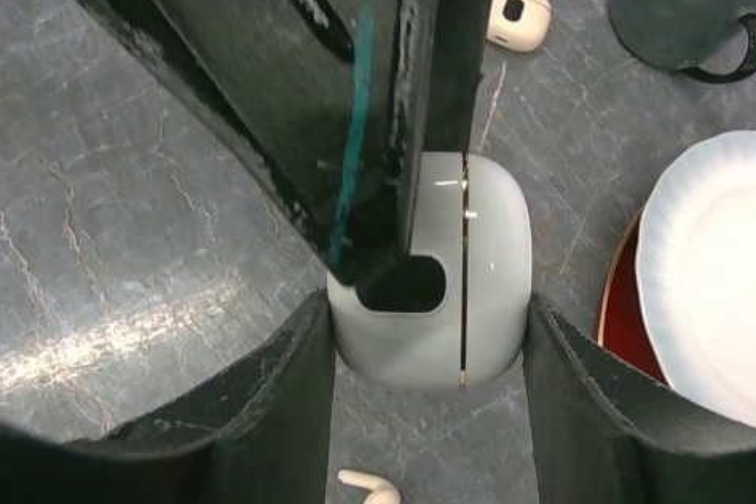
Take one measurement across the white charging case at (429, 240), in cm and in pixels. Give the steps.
Actual size ~ 5.2 cm
Opposite edges: (429, 152), (429, 389)
Apparent size = 389 - 152 = 237 px
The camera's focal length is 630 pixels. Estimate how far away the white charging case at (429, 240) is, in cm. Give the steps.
Depth = focal length * actual size / apparent size = 630 * 5.2 / 237 = 13.8 cm
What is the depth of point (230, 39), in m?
0.088
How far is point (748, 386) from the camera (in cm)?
33.8
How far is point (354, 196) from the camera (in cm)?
9.5
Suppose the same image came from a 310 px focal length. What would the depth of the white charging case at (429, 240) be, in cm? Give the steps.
Depth = focal length * actual size / apparent size = 310 * 5.2 / 237 = 6.8 cm
